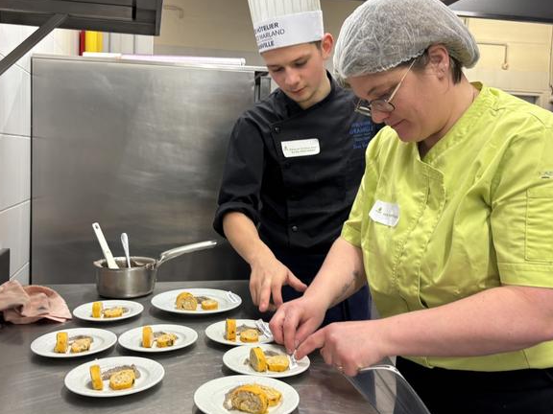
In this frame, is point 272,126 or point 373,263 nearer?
point 373,263

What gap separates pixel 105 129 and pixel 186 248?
69cm

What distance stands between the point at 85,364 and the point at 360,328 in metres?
0.50

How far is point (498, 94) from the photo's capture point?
3.31ft

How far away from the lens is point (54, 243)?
1865 millimetres

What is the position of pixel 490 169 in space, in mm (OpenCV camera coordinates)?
(347, -62, 888)

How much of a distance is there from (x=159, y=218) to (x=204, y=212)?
0.55 ft

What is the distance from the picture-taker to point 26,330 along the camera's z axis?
1.22 metres

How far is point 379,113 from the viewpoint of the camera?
3.26 ft

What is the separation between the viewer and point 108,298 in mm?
1464

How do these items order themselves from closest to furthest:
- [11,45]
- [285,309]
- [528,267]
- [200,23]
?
[528,267] → [285,309] → [11,45] → [200,23]

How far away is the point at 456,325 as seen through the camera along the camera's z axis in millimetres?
835

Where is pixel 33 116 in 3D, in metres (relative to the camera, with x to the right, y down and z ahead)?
(-0.84, -0.31, 1.82)

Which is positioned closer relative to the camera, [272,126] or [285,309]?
[285,309]

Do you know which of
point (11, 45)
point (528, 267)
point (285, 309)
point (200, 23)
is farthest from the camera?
point (200, 23)

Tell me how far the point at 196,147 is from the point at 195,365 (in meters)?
1.07

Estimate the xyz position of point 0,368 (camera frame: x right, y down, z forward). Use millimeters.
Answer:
(-516, 302, 1005)

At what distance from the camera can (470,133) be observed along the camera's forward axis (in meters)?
0.97

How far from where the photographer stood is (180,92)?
1.95 m

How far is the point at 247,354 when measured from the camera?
108 cm

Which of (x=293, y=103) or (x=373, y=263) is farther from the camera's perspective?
(x=293, y=103)

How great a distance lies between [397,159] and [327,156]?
0.60 m

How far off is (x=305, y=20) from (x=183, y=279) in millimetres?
1026
